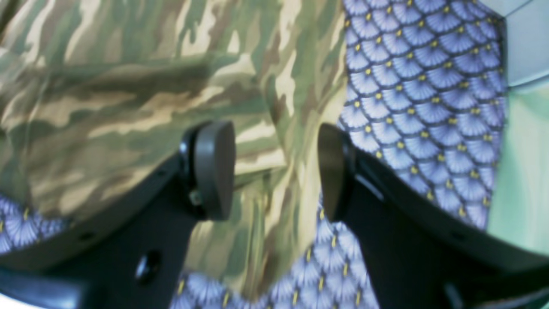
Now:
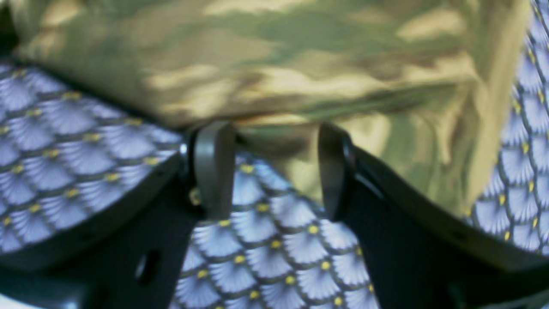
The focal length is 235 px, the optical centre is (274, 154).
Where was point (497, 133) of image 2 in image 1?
[315, 198]
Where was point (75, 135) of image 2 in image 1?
out of view
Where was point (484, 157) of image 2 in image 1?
[307, 216]
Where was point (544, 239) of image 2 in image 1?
hidden
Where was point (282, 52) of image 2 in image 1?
[142, 157]
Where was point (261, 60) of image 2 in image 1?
[126, 164]
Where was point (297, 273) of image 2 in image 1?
out of view
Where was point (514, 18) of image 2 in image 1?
[313, 117]
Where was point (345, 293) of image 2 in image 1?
out of view
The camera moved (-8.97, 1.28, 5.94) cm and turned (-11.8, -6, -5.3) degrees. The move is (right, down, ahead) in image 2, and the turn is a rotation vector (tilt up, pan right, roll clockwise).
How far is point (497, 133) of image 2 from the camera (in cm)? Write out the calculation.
Match in image 1: (315, 198)
Lens distortion: small
Without the rotation = (315, 198) rotated by (11.8, 6, 5.3) degrees = (338, 154)
Shift in x = 338 − 497 = -159 px
Pixels from centre = 338 − 274 = 64 px
Depth = (focal length × move right − pixels from centre × move ahead) / shift = (235 × (-8.97) − 64 × 5.94) / (-159) = (-2107.95 − 380.16) / (-159) = -2488.11 / (-159) = 15.6 cm
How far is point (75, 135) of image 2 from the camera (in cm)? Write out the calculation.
Match in image 1: out of view, so can't triangulate
Estimated depth ≈ 14.9 cm
